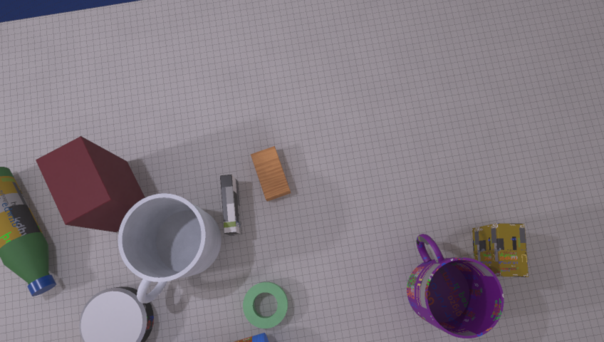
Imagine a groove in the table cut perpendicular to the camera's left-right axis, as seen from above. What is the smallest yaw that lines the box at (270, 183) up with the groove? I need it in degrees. Approximately 15°
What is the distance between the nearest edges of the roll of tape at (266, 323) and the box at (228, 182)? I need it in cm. Approximately 6.8 centimetres
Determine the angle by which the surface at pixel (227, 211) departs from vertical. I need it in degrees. Approximately 90°
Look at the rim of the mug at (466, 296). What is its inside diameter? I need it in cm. Approximately 8.1 centimetres
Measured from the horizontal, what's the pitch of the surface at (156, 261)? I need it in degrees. Approximately 88°
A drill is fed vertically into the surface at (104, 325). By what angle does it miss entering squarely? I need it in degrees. Approximately 0°
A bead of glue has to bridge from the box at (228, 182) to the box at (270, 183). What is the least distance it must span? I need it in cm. Approximately 2.9 centimetres
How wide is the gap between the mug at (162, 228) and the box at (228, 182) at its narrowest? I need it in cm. Approximately 1.2 centimetres
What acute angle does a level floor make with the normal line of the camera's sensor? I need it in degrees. Approximately 79°
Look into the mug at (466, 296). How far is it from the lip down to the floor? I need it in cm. Approximately 9.9 centimetres
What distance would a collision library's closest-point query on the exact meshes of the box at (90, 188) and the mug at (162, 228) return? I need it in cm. Approximately 1.4 centimetres
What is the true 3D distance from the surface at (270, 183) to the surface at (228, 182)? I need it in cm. Approximately 5.8 centimetres
